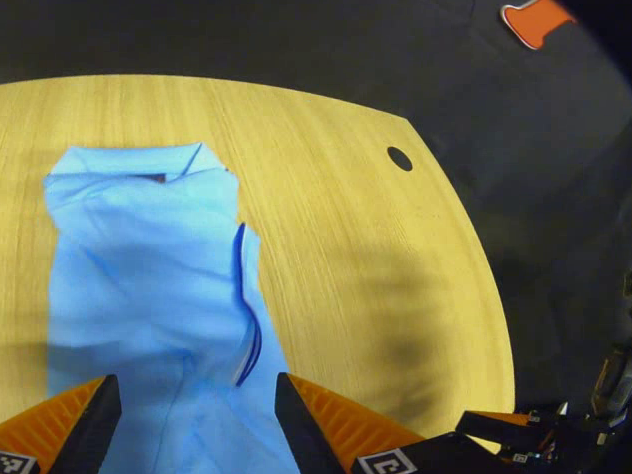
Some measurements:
lens-to-point at (218, 248) distance (cm): 26.7
d(the point at (175, 134), the point at (32, 391)) (cm): 32.8
viewer distance to the point at (128, 253) (cm): 22.1
line length the point at (95, 237) to the point at (374, 130) (cm): 49.0
